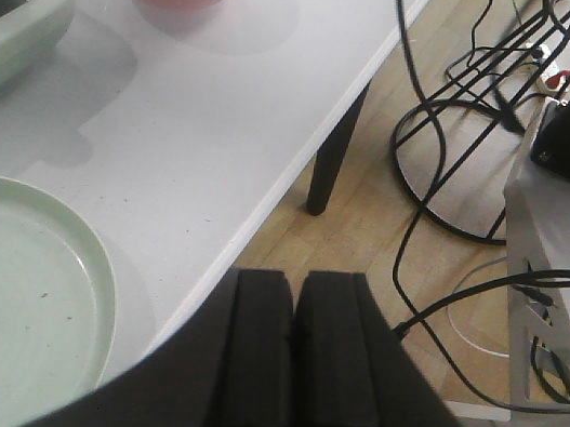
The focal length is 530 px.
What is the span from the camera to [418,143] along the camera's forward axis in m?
1.466

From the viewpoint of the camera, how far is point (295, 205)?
1.298 m

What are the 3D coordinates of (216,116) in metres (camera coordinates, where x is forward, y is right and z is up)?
(0.403, -0.052, 0.074)

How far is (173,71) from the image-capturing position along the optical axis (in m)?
0.418

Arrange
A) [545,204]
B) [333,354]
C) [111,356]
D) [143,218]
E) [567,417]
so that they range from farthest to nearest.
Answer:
1. [545,204]
2. [567,417]
3. [143,218]
4. [111,356]
5. [333,354]

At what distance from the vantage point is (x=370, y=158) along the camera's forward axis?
1415 mm

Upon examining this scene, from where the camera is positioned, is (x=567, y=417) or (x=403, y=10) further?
(x=403, y=10)

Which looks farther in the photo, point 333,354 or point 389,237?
point 389,237

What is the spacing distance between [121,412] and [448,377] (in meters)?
1.185

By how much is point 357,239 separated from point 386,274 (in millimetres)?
107

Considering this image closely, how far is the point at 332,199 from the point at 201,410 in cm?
126.7

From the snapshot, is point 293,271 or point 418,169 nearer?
point 293,271

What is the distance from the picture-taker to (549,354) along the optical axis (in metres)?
0.446

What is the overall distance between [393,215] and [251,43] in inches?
37.17

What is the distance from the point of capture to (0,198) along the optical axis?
0.325 metres

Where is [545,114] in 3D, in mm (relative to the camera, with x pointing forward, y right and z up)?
(458, 228, 87)

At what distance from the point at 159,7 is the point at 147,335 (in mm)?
250

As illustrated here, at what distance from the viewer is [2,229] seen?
0.322 m

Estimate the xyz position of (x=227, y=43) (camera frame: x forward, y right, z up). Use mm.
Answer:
(445, -49, 144)

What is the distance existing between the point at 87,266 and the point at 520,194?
1.051 ft

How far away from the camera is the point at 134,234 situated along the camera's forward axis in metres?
0.342

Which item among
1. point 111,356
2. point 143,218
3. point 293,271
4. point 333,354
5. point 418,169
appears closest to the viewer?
point 333,354

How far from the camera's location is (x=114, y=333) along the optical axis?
291 mm
